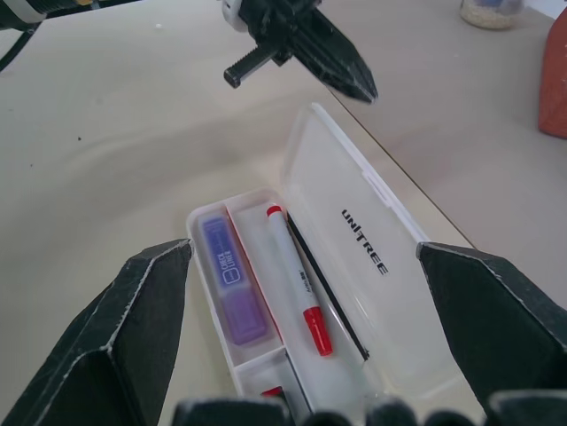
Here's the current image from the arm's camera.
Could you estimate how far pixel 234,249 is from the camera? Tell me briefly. It's roughly 279 mm from the lens.
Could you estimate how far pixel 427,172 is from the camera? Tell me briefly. It's roughly 344 mm from the lens.
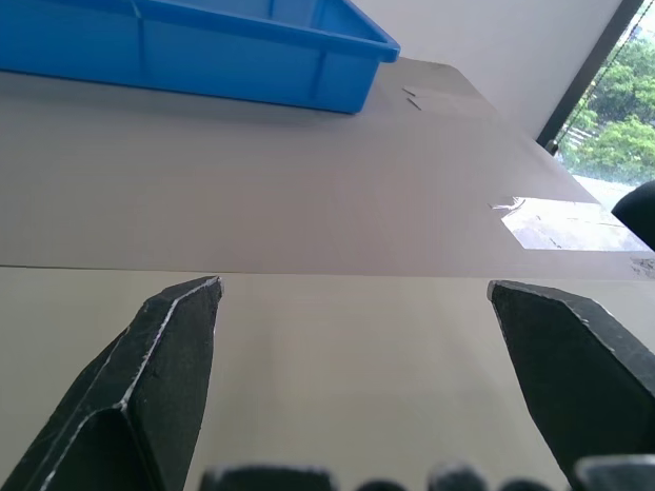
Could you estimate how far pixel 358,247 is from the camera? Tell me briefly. It's roughly 227 mm from the lens.
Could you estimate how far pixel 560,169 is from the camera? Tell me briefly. It's roughly 403 mm from the lens.
